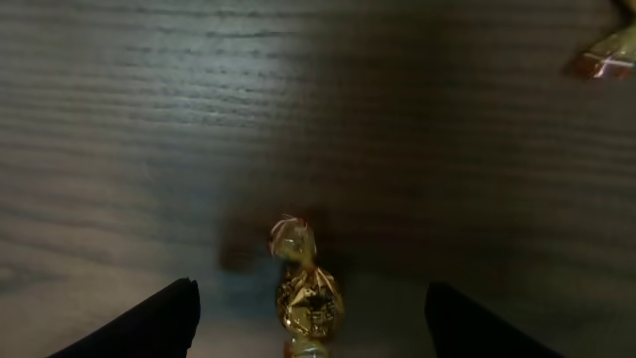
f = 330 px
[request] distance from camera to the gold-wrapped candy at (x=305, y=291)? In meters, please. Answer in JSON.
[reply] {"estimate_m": 0.103}
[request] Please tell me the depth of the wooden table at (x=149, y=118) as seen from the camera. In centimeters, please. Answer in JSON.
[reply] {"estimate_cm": 9.9}
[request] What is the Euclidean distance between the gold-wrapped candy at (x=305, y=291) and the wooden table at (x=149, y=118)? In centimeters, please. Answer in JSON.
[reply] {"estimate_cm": 7.2}
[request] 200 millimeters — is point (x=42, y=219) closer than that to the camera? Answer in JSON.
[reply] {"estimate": true}
